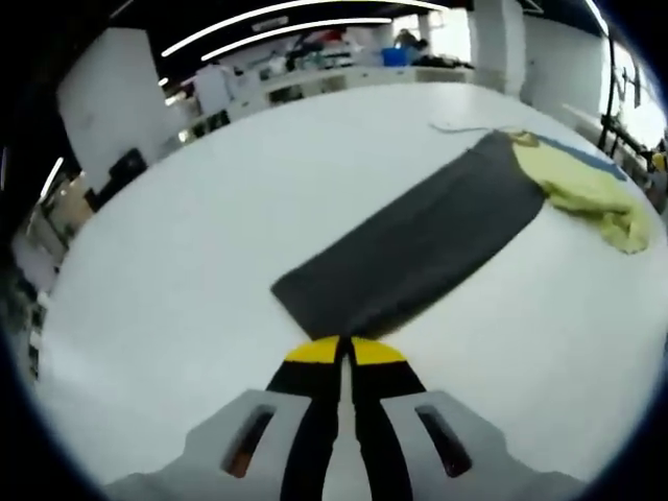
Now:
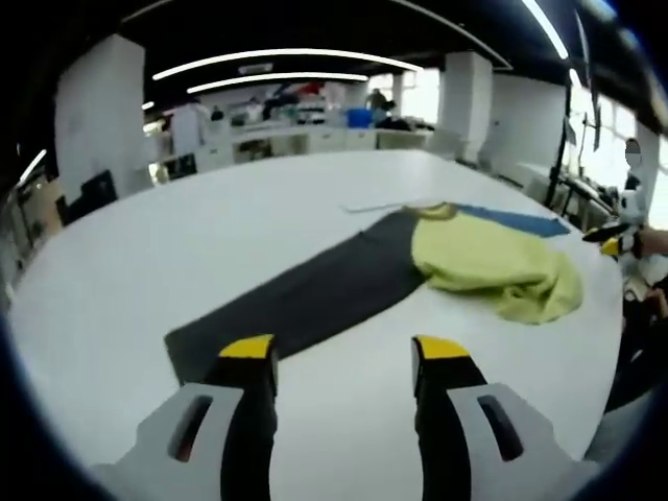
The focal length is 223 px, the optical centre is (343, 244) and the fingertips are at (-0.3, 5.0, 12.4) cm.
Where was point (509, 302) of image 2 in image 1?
[610, 227]
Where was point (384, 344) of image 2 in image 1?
[540, 260]
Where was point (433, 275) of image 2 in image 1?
[551, 193]
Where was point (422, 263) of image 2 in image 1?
[541, 180]
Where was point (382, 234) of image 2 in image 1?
[489, 153]
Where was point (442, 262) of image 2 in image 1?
[556, 181]
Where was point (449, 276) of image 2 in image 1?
[567, 195]
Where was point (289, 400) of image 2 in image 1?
[452, 335]
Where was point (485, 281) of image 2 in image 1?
[597, 203]
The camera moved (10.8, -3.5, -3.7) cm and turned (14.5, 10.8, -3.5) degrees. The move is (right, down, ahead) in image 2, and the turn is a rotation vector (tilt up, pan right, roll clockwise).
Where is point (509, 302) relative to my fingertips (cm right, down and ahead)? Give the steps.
In image 1: (610, 227)
Lens distortion: too large to triangulate
Estimated depth ≈ 21.4 cm
Right of the camera ≈ 20.9 cm
Down from the camera ≈ 7.2 cm
Offset = (right, down, depth) - fingertips = (20.9, 7.2, 21.4) - (-0.3, 5.0, 12.4) = (21.2, 2.2, 9.0) cm
Between the fingers? no
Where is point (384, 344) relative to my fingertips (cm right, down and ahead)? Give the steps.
In image 1: (540, 260)
Lens distortion: too large to triangulate
Estimated depth ≈ 19.8 cm
Right of the camera ≈ 4.0 cm
Down from the camera ≈ 9.7 cm
Offset = (right, down, depth) - fingertips = (4.0, 9.7, 19.8) - (-0.3, 5.0, 12.4) = (4.3, 4.7, 7.4) cm
Between the fingers? no
